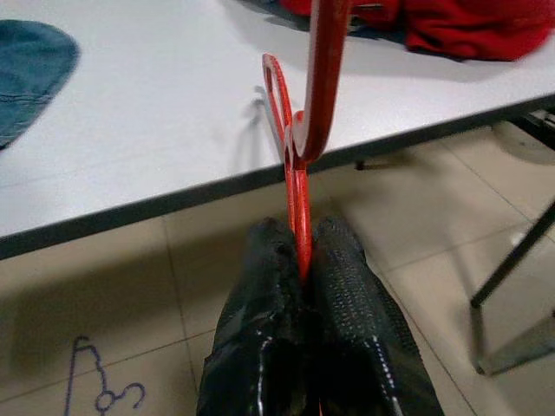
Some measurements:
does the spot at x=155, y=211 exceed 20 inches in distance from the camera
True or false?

false

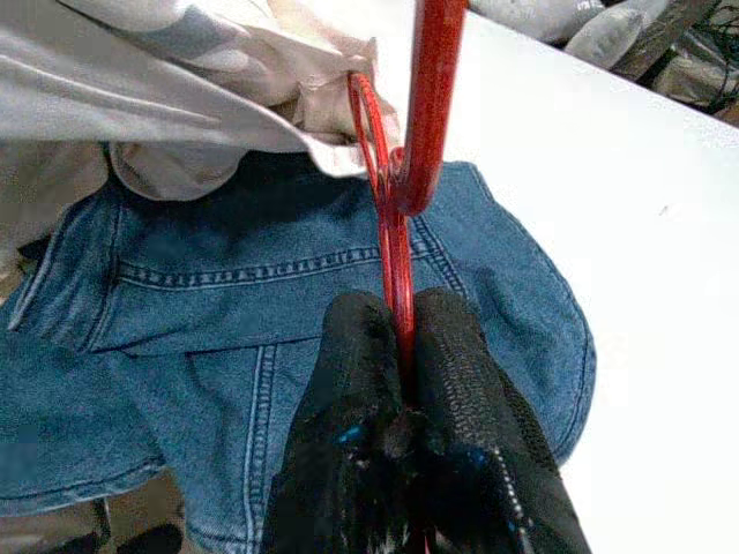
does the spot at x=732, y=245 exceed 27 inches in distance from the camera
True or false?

false

